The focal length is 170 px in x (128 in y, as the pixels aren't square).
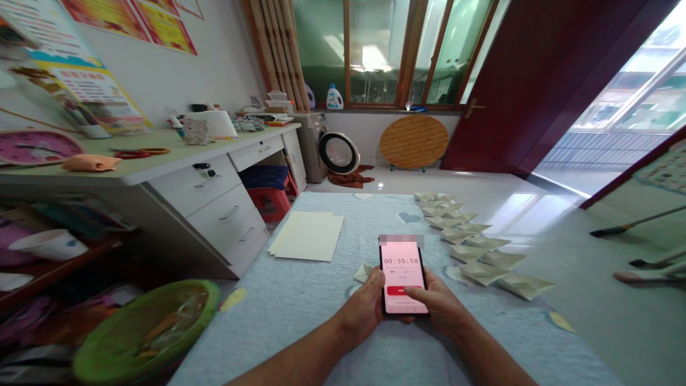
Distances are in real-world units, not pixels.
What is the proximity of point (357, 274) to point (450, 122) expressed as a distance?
7.643 ft

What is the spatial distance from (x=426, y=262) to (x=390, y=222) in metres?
0.18

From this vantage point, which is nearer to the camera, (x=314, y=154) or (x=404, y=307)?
(x=404, y=307)

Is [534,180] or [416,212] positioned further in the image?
[534,180]

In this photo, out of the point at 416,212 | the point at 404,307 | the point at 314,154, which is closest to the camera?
the point at 404,307

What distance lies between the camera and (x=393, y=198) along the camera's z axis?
66.1 cm

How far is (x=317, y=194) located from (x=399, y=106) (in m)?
1.98

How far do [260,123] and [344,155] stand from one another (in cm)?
92.5

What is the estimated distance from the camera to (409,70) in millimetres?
1691

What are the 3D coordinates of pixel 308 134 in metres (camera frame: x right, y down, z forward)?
(-0.302, -0.684, 1.548)

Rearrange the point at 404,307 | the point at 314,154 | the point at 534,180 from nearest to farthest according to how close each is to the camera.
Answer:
the point at 404,307
the point at 314,154
the point at 534,180

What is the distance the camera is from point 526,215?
3.35 metres

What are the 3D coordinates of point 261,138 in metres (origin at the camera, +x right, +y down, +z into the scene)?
(-0.427, -0.384, 0.950)

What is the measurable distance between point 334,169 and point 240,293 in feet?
4.86

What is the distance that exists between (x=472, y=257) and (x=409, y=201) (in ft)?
1.00

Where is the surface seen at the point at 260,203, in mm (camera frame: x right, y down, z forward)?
(-734, 128, 1627)

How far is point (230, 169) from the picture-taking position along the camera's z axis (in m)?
0.76

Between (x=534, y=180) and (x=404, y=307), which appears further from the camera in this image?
(x=534, y=180)

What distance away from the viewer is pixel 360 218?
55.2cm

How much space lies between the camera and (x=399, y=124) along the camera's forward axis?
1.89 metres

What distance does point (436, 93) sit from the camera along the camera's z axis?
1.99 m

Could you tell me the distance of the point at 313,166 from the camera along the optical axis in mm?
1821

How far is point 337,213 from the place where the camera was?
58.0cm
